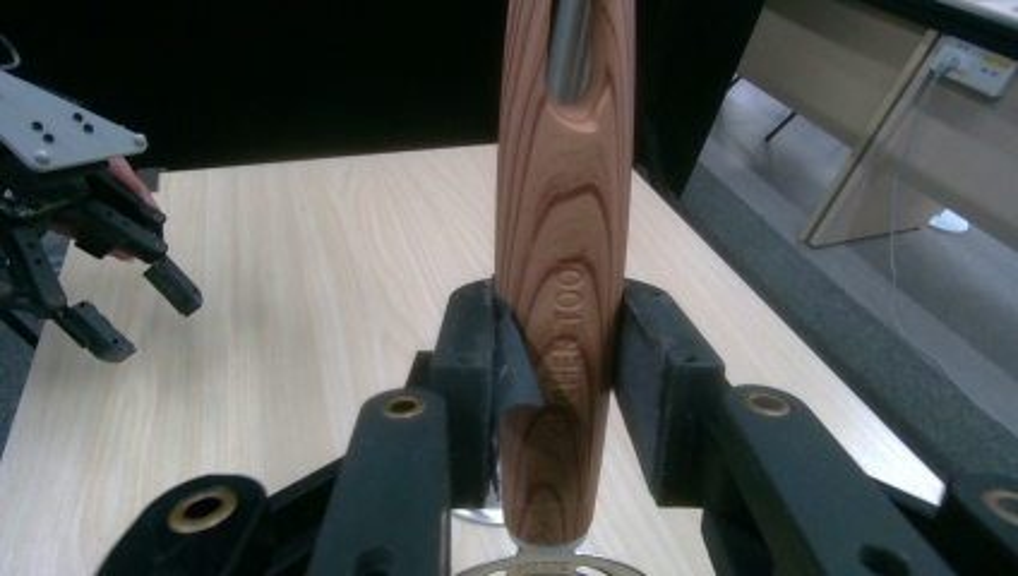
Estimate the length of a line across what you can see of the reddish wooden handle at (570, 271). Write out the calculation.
True span: about 2.2 cm
Endpoints: (497, 269), (622, 273)
Span in pixels = sqrt((622 - 497)^2 + (273 - 269)^2) = 125 px
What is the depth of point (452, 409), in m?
0.075
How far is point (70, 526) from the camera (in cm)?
29.4
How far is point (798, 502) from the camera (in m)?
0.053
